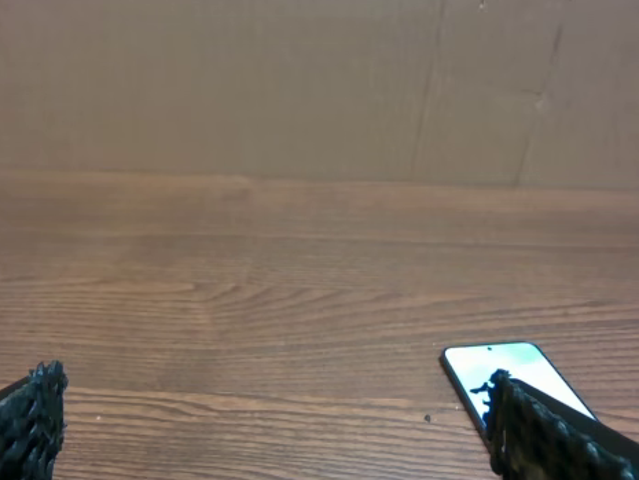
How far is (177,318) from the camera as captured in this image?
1.167 feet

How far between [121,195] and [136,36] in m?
0.20

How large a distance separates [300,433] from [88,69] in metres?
0.51

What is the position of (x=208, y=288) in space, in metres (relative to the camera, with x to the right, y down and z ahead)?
(-0.100, 0.043, 0.393)

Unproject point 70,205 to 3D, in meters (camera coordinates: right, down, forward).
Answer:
(-0.299, -0.041, 0.511)

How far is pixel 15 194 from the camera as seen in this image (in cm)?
52.7

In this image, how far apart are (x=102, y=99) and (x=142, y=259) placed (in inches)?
10.40

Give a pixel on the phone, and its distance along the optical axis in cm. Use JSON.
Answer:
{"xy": [531, 365], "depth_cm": 33.2}

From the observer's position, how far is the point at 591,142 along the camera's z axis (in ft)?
2.04

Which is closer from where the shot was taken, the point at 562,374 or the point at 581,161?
the point at 562,374

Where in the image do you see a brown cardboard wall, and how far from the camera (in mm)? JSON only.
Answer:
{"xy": [279, 87], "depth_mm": 562}

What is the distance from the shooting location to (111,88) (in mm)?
550

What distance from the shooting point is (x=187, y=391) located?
0.965 ft

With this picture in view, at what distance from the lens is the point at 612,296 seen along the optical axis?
429 mm

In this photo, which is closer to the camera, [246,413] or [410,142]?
[246,413]

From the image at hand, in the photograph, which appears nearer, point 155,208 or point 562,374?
point 562,374

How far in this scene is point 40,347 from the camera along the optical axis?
31.4cm

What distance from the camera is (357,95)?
57.3cm

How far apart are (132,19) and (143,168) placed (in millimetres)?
188
